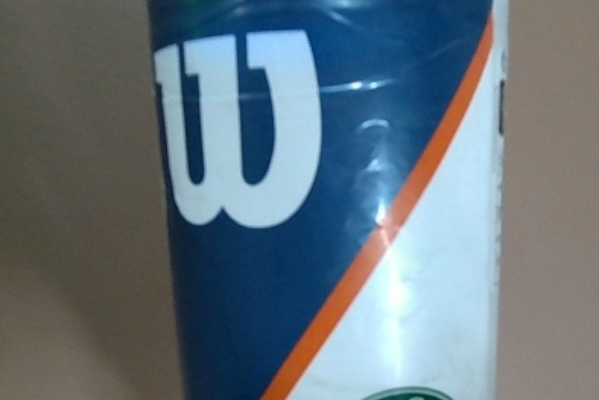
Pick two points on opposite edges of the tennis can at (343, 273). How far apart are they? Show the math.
Actual size ≈ 6.4 cm
Opposite edges: (172, 273), (497, 273)
Size in pixels = 497 - 172 = 325 px
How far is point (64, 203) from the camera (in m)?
0.21
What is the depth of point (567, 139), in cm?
26.1
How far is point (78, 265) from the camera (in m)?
0.21
